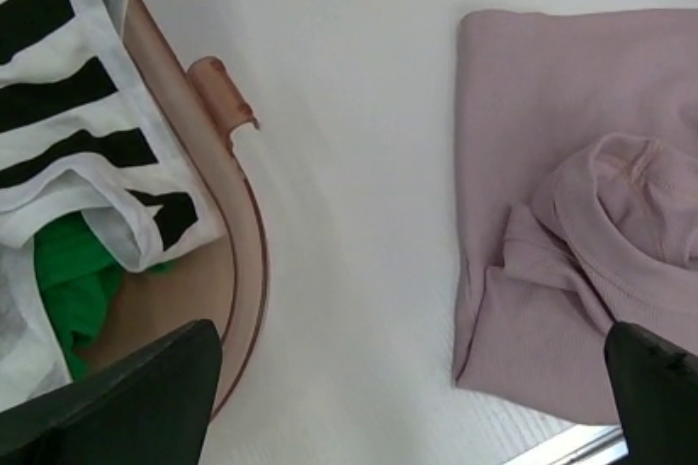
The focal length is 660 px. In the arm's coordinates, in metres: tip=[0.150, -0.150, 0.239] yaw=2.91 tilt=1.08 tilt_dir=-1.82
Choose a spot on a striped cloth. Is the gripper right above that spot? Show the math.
Striped cloth: pixel (22, 123)
Where the gripper would land: (407, 379)
Offset right in the picture ≈ -0.182 m
Offset up in the picture ≈ 0.111 m
Picture right, in the arm's axes = (cos(yaw), sin(yaw)) = (cos(2.91), sin(2.91)) = (-0.973, 0.230)
Picture up, in the arm's axes = (-sin(yaw), cos(yaw)) = (-0.230, -0.973)
Move = offset right × picture right + offset up × picture up = -0.182 × (-0.973, 0.230) + 0.111 × (-0.230, -0.973) = (0.152, -0.150) m
Goal = tip + move = (0.150, -0.150) + (0.152, -0.150) = (0.302, -0.300) m
Distance to move = √(0.152² + (-0.150)²) = 0.214 m
Lined up (within 0.02 m)? 0.214 ≥ 0.02, so no
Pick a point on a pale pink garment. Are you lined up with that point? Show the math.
Pale pink garment: pixel (675, 173)
Where the gripper would land: (407, 379)
Offset right in the picture ≈ 0.148 m
Offset up in the picture ≈ 0.114 m
Picture right, in the arm's axes = (cos(yaw), sin(yaw)) = (cos(2.91), sin(2.91)) = (-0.973, 0.230)
Picture up, in the arm's axes = (-sin(yaw), cos(yaw)) = (-0.230, -0.973)
Move = offset right × picture right + offset up × picture up = 0.148 × (-0.973, 0.230) + 0.114 × (-0.230, -0.973) = (-0.170, -0.077) m
Goal = tip + move = (0.150, -0.150) + (-0.170, -0.077) = (-0.020, -0.227) m
Distance to move = √((-0.170)² + (-0.077)²) = 0.187 m
Lined up (within 0.02 m)? 0.187 ≥ 0.02, so no
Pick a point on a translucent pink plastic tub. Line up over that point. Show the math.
Translucent pink plastic tub: pixel (218, 284)
Where the gripper would land: (407, 379)
Offset right in the picture ≈ -0.108 m
Offset up in the picture ≈ 0.051 m
Picture right, in the arm's axes = (cos(yaw), sin(yaw)) = (cos(2.91), sin(2.91)) = (-0.973, 0.230)
Picture up, in the arm's axes = (-sin(yaw), cos(yaw)) = (-0.230, -0.973)
Move = offset right × picture right + offset up × picture up = -0.108 × (-0.973, 0.230) + 0.051 × (-0.230, -0.973) = (0.093, -0.074) m
Goal = tip + move = (0.150, -0.150) + (0.093, -0.074) = (0.243, -0.224) m
Distance to move = √(0.093² + (-0.074)²) = 0.119 m
Lined up to begin with (within 0.02 m)? 0.119 ≥ 0.02, so no
